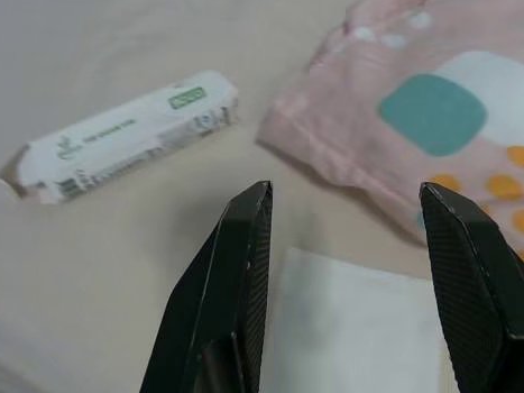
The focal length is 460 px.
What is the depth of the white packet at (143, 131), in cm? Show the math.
Actual size ≈ 15.9 cm
Edges: (10, 187), (237, 92)
Apparent size = √((237 - 10)² + (187 - 92)²) = 246 px
Depth = focal length × actual size / apparent size = 460 × 15.9 / 246 = 29.7 cm
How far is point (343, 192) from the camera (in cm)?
33.0
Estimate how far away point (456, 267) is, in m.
0.088
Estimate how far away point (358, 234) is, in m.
0.318
